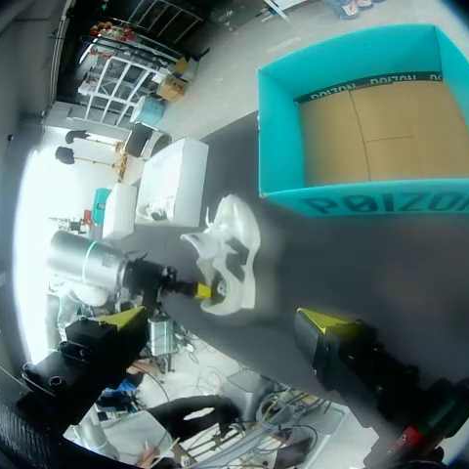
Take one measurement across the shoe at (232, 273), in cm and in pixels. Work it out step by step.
Real size ≈ 22.4 cm
Endpoints: (215, 216), (242, 307)
Apparent size = sqrt((242 - 215)^2 + (307 - 216)^2) = 95 px
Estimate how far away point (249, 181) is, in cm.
52.1
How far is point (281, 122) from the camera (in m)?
0.344
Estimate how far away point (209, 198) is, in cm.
63.7
